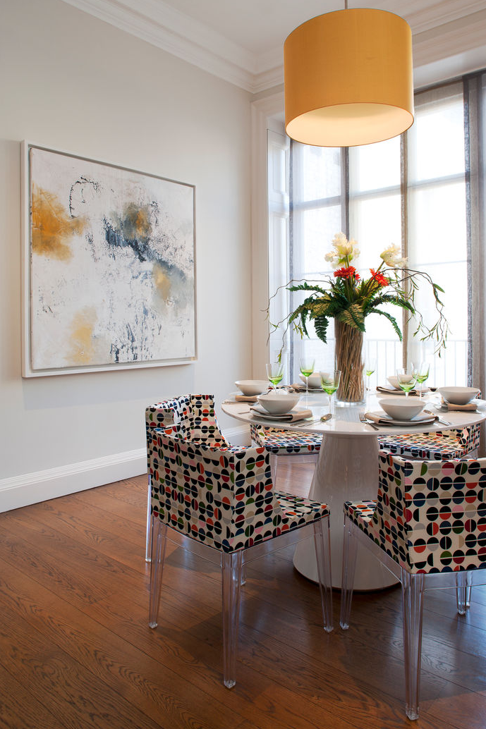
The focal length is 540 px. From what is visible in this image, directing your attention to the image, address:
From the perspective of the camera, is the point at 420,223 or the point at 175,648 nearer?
the point at 175,648

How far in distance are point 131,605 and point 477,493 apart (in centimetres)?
139

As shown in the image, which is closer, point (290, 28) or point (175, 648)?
point (175, 648)

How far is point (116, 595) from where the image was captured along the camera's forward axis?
2.18m

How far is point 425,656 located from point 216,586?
88cm

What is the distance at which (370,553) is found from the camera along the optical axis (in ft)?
7.44

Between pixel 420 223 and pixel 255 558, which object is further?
pixel 420 223

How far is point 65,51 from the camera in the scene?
3381 mm

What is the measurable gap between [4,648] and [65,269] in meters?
2.21

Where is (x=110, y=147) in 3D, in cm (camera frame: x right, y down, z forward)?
(-90, -147, 366)

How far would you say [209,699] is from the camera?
62.3 inches

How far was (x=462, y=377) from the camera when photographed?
4026 mm

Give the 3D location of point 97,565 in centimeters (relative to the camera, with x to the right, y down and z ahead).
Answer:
(-66, 91, 245)

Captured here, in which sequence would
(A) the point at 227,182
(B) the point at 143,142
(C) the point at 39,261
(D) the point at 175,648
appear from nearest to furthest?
(D) the point at 175,648 → (C) the point at 39,261 → (B) the point at 143,142 → (A) the point at 227,182

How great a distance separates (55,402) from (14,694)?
2008mm

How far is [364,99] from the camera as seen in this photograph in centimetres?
199

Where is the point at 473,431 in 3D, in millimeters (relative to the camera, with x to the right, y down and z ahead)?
(1147, 335, 2688)

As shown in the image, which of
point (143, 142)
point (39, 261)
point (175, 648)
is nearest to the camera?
point (175, 648)

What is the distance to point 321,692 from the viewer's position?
1605mm

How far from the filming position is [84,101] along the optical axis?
11.5 feet

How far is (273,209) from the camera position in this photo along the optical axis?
4838 millimetres

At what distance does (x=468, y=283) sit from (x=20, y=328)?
3061 mm

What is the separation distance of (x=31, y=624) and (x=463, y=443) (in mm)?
2029
